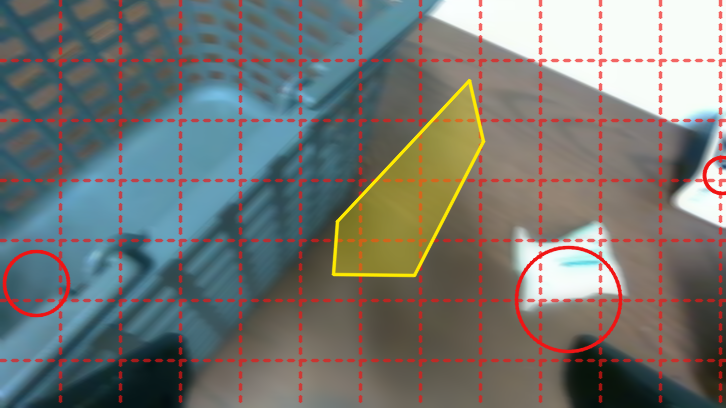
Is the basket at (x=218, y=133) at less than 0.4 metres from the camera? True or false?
false
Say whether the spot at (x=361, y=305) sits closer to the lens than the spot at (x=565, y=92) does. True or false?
true
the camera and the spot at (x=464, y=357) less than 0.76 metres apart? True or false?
true
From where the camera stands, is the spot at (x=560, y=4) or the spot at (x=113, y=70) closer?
The spot at (x=113, y=70) is nearer.
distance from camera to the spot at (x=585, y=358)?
0.085 metres.
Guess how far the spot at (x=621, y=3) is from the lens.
It's roughly 0.515 metres from the lens.
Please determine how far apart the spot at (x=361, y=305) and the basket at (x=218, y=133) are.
Around 0.256 metres.
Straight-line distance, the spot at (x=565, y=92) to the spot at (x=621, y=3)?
approx 0.127 metres
